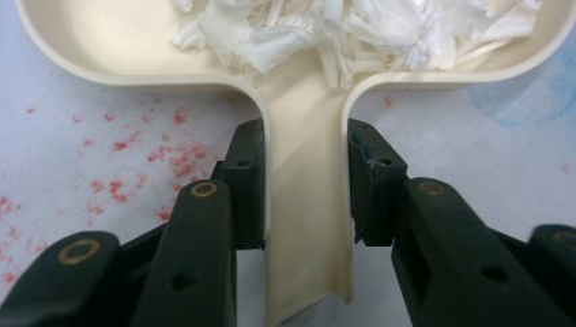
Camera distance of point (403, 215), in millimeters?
Roughly 71 mm from the viewpoint.

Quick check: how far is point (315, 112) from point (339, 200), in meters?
0.031 m or so.

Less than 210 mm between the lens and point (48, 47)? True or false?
True.

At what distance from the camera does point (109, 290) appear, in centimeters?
I'd say 5.1 cm.

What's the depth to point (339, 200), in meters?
0.097 m from the camera.

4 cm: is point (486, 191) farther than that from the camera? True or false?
True.

